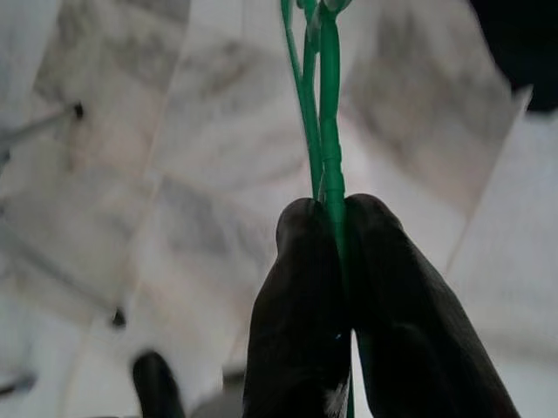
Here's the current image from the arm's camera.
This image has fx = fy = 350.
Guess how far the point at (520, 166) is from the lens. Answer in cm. 63.8 cm.
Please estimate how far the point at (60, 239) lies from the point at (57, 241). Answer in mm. 9 mm.
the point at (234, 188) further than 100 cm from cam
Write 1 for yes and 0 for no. 0
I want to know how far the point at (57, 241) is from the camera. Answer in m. 0.740 m.
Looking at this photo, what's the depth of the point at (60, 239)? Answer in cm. 73.9 cm.
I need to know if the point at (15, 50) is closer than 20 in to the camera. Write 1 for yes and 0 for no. 0
